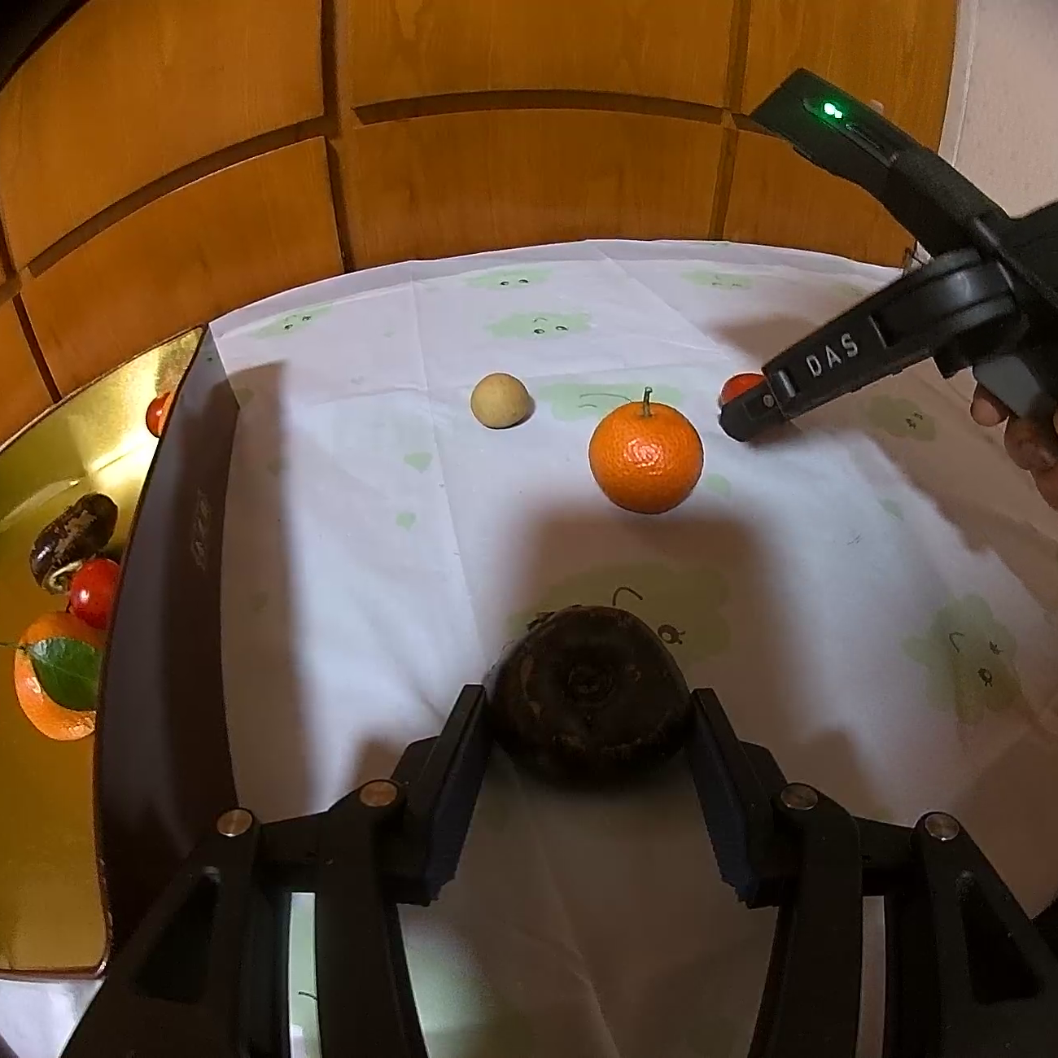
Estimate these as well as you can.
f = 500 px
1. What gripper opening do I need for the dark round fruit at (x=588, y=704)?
1.7 inches
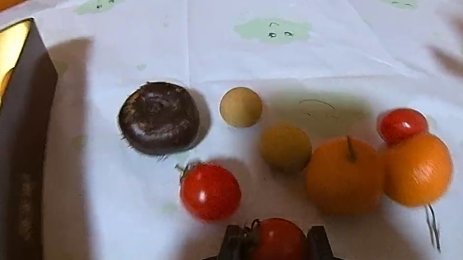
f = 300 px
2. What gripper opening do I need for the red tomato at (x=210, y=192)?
1.2 inches
